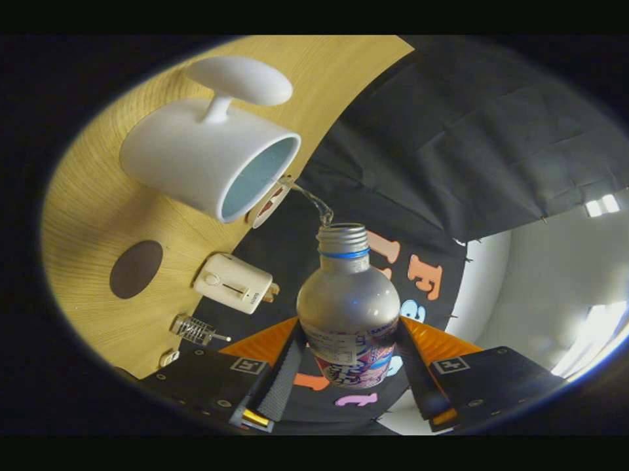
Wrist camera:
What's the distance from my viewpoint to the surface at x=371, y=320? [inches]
Around 4.0 in

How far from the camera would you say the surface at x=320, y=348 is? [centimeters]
Around 11.7 cm

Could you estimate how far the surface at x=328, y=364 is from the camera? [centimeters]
Around 12.0 cm

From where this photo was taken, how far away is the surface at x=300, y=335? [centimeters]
Around 12.6 cm

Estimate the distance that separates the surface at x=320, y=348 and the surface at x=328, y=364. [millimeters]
Around 18 mm

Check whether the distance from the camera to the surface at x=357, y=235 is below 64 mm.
No

